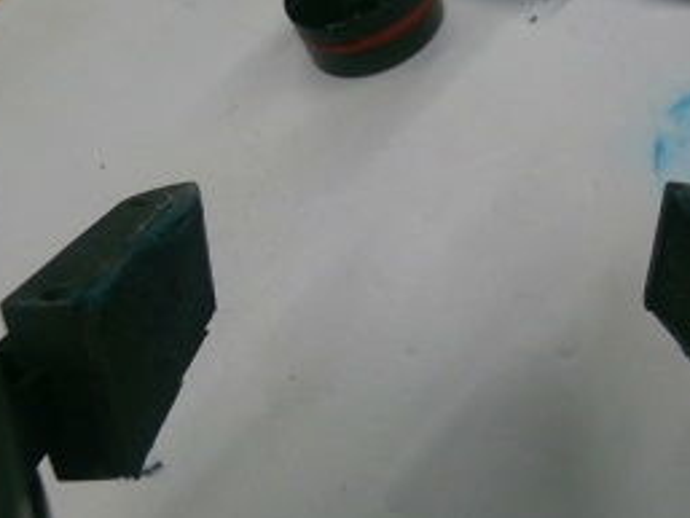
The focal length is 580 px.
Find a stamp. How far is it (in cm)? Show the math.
Location: (363, 6)
Opposite edges: (285, 5), (441, 5)
Apparent size = 441 − 285 = 156 px
Real size ≈ 5.3 cm
Distance from the camera = focal length × real size ÷ apparent size = 580 × 5.3 ÷ 156 = 19.7 cm
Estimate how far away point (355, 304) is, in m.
0.154
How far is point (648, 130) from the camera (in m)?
0.155
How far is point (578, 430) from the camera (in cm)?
12.2
